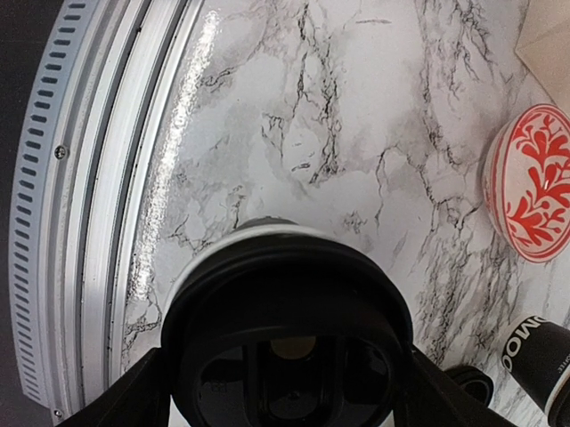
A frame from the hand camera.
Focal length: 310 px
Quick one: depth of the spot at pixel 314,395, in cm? 8.5 cm.
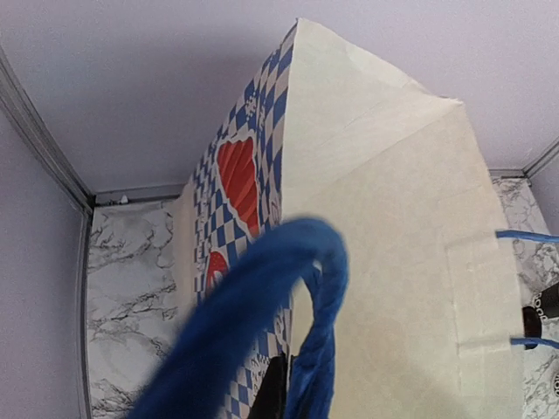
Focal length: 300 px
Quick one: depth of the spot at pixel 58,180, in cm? 41.5 cm.
